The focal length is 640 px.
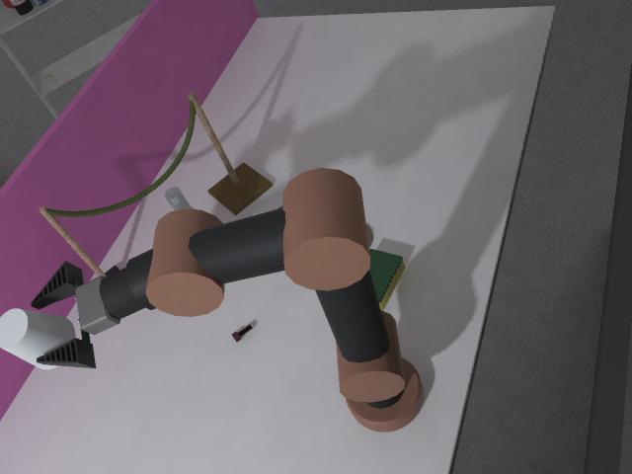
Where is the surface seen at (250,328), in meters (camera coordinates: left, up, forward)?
(0.124, -0.173, 1.210)

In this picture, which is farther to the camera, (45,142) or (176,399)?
(45,142)

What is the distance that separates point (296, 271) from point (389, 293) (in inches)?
19.59

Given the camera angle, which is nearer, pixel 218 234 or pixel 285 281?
pixel 218 234

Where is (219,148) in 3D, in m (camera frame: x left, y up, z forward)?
(0.206, 0.189, 1.368)

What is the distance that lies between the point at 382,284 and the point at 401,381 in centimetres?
27.4

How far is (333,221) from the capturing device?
67.9 cm

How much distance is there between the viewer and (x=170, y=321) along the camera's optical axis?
1288 millimetres

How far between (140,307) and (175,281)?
89mm

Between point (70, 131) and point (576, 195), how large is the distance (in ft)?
5.53

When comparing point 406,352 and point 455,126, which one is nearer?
point 406,352

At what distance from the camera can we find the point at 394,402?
100.9 centimetres

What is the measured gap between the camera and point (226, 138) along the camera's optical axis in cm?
161.1

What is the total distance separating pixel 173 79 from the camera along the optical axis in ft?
5.29

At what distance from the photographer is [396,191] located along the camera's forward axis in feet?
4.41

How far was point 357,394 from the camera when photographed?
0.94 m

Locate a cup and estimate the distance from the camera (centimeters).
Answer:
(34, 334), 83.5 centimeters

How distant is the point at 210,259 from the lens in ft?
2.52
